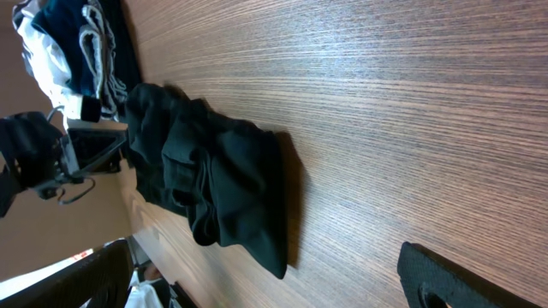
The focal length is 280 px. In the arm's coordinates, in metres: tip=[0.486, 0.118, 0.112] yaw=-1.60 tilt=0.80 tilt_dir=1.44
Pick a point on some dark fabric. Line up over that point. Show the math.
Dark fabric: pixel (206, 158)
Going straight down, the gripper lands at: (410, 162)
Offset right in the image ≈ -0.167 m
Offset up in the image ≈ -0.032 m
Image right, in the arm's axes = (cos(yaw), sin(yaw)) = (cos(-1.60), sin(-1.60)) = (-0.029, -1.000)
Image up, in the arm's axes = (-sin(yaw), cos(yaw)) = (1.000, -0.029)
Move = offset right × image right + offset up × image up = -0.167 × (-0.029, -1.000) + (-0.032) × (1.000, -0.029) = (-0.027, 0.168) m
New position = tip + move = (0.486, 0.118) + (-0.027, 0.168) = (0.459, 0.286) m
Distance to move = √((-0.027)² + 0.168²) = 0.170 m
Already lined up (within 0.02 m)? 0.170 ≥ 0.02, so no
